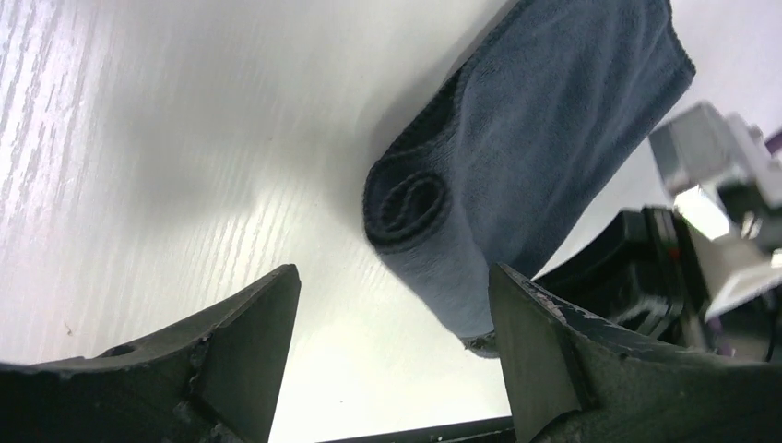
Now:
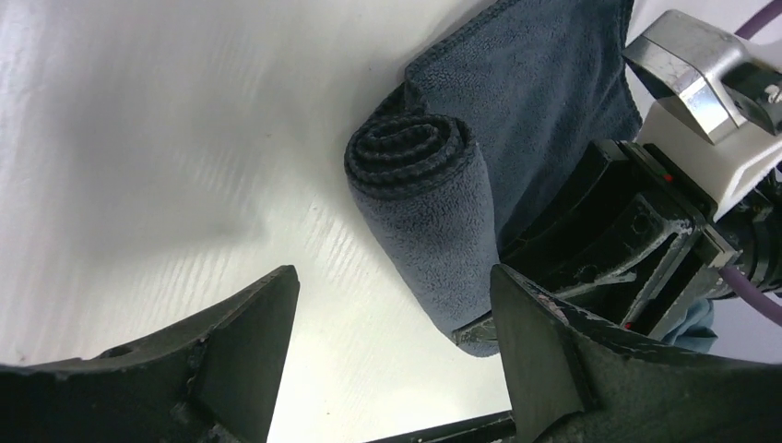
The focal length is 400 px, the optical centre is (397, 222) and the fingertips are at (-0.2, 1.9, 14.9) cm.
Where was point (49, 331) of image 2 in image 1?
[91, 307]
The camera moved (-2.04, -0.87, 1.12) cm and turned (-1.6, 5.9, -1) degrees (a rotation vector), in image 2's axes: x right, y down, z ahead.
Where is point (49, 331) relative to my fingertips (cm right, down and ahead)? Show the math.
In image 1: (91, 307)
Lens distortion: small
Without the rotation = (91, 307) rotated by (1.6, -5.9, 1) degrees = (20, 296)
Disparity in y = 296 − 331 = -35 px
Pixels from centre = 296 − 222 = 74 px
Depth = (focal length × move down − pixels from centre × move ahead) ÷ disparity = (400 × (-0.87) − 74 × 1.12) ÷ (-35) = (-348 − 82.88) ÷ (-35) = -430.88 ÷ (-35) = 12.3 cm
Right of the camera ≈ -10.9 cm
Down from the camera ≈ 3.4 cm
From the fingertips = (right, down, depth) − fingertips = (-10.9, 3.4, 12.3) − (-0.2, 1.9, 14.9) = (-10.7, 1.5, -2.6) cm
Between the fingers? no
